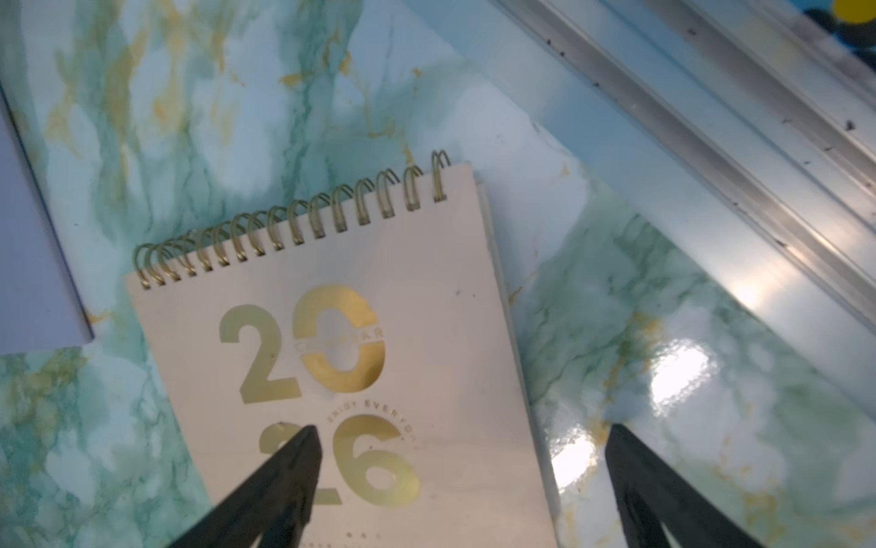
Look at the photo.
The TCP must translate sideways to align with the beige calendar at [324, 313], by 4.3 cm left.
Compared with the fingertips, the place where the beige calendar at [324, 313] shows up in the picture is higher.
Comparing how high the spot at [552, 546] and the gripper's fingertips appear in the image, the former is lower.
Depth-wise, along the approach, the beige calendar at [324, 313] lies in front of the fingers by 1.9 cm.
